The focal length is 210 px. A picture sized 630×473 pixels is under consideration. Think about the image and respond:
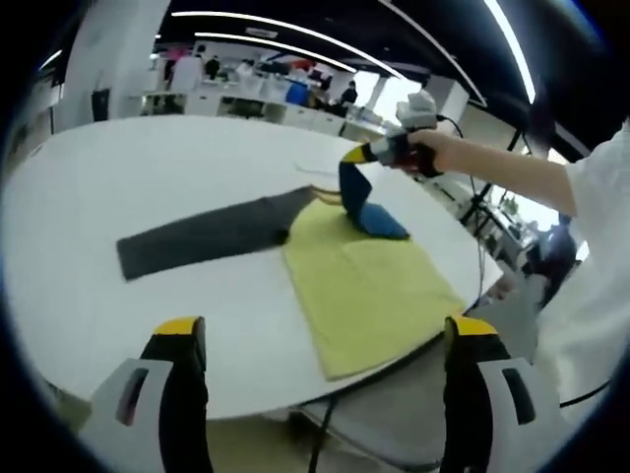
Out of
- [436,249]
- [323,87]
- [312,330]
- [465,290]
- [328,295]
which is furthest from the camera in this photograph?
[323,87]

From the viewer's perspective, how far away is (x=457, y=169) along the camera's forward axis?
273 mm

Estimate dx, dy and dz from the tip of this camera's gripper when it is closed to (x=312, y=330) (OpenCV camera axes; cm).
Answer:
(-1.2, 8.2, 13.2)

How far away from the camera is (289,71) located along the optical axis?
189.69 inches

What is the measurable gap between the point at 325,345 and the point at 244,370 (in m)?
0.109

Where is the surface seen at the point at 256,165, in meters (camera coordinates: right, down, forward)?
(-0.197, -0.195, 0.574)

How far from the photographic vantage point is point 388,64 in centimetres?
454.5

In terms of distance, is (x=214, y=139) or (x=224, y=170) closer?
(x=224, y=170)

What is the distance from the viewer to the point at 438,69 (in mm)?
3211

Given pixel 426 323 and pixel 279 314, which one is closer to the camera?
pixel 279 314

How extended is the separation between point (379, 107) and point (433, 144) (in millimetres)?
7786

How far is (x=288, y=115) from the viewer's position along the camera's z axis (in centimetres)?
220.5

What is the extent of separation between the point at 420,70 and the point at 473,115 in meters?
1.790

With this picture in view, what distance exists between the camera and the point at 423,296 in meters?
0.378

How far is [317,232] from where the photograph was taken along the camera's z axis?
42.4 cm

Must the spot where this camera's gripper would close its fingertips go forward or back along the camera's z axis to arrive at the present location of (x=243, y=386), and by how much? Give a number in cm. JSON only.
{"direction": "forward", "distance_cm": 4.5}

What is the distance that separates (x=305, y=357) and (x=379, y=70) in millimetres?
8457

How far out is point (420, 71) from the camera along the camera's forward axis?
3781 millimetres

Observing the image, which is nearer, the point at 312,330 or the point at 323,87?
the point at 312,330

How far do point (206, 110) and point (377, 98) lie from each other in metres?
6.815

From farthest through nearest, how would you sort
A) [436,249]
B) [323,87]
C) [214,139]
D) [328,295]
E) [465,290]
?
[323,87], [214,139], [436,249], [465,290], [328,295]

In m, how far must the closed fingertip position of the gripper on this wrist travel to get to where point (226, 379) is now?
0.158

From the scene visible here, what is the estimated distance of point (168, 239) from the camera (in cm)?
27.2

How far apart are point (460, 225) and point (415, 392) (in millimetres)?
845

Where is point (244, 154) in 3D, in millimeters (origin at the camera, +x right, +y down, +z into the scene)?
(-254, -249, 611)

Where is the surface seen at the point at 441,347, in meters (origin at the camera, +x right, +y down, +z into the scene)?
(0.220, 0.216, 0.299)

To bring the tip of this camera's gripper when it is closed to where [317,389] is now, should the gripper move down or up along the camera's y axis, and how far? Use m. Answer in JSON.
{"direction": "down", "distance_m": 0.135}
